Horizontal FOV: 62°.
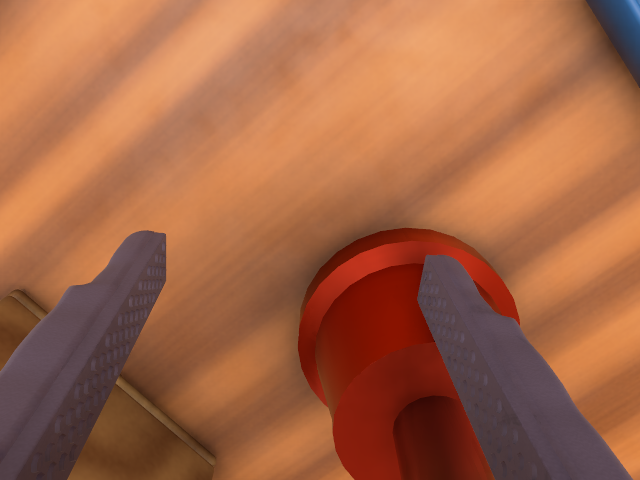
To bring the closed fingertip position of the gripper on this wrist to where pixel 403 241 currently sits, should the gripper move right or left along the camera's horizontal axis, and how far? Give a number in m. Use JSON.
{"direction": "right", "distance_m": 0.039}

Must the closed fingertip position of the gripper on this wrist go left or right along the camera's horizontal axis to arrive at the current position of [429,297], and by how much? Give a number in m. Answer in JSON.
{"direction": "right", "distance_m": 0.040}

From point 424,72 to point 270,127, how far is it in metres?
0.060

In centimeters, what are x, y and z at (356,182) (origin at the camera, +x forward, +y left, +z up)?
(20.6, -1.4, 2.2)

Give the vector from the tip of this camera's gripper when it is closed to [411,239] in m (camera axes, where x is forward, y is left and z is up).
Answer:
(0.032, -0.042, 0.009)

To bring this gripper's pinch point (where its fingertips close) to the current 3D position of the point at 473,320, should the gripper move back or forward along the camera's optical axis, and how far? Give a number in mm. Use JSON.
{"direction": "back", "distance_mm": 37}

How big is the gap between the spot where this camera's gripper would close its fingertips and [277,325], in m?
0.067

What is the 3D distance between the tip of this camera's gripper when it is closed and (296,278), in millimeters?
53

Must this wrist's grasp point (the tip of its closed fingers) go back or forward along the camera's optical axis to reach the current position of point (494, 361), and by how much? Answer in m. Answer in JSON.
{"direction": "back", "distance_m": 0.053}

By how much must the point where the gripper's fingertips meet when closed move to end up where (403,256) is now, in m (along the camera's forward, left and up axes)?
(0.029, -0.039, 0.003)

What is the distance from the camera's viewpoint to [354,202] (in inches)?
8.21

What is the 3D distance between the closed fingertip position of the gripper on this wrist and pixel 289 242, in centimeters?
4.8

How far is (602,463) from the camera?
0.290ft

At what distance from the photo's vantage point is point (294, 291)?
0.222 metres

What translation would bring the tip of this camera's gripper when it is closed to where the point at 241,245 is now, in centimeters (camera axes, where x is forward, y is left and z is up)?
(4.7, 2.4, 0.6)

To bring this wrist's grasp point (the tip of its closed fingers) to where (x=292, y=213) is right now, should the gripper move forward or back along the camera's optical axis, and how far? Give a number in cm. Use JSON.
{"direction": "forward", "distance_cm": 4.2}

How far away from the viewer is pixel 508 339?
0.123 meters

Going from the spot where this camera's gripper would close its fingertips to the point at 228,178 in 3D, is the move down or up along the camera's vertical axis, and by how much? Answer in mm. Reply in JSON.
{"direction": "up", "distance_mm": 33}

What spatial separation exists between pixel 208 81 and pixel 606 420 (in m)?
0.231

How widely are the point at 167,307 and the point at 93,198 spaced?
5.4cm
